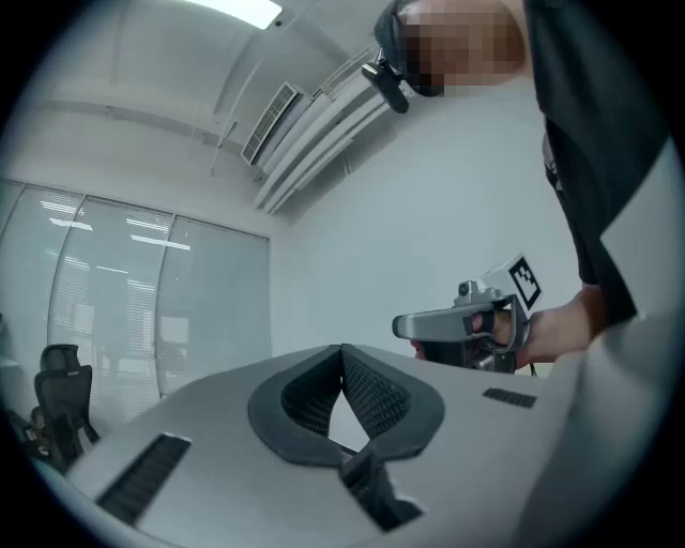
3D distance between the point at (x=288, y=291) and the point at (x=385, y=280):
1.1 meters
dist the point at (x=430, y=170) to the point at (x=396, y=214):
0.4 meters
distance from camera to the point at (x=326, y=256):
1.4 meters
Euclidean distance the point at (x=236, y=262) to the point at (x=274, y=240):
0.5 meters
